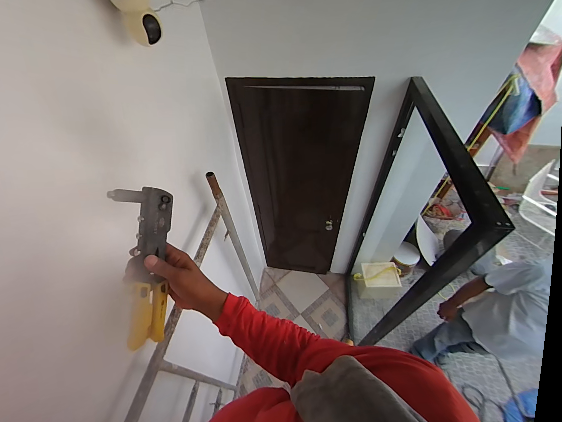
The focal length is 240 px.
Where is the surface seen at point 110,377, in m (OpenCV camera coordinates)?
(-0.497, 0.487, 0.692)

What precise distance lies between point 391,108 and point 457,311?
4.321 ft

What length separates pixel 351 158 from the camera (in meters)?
1.559

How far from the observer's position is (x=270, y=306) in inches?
106.30

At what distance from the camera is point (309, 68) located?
46.75 inches

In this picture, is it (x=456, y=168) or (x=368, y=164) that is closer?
(x=456, y=168)

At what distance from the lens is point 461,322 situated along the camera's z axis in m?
1.485

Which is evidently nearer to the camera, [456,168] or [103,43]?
[103,43]

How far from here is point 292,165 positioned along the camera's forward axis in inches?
85.06

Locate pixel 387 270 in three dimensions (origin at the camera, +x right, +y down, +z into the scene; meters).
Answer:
(1.082, 0.610, 2.413)

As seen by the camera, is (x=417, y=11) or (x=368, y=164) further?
(x=368, y=164)

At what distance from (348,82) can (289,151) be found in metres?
0.997

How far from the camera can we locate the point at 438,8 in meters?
0.918

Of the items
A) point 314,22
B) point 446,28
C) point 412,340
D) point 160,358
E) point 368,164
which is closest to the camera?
point 160,358

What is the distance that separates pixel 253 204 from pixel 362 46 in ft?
4.232

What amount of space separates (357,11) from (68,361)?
61.58 inches

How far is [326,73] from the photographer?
116.0cm

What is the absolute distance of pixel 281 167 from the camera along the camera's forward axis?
2320 millimetres

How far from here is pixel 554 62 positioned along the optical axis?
1.422 m

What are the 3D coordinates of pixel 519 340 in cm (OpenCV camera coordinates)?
(120.3, 65.2, 119.8)

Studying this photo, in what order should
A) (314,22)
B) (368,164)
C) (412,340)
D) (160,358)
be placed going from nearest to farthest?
(160,358)
(314,22)
(368,164)
(412,340)

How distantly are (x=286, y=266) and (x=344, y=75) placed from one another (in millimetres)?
2191

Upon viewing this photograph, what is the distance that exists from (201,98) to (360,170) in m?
1.053
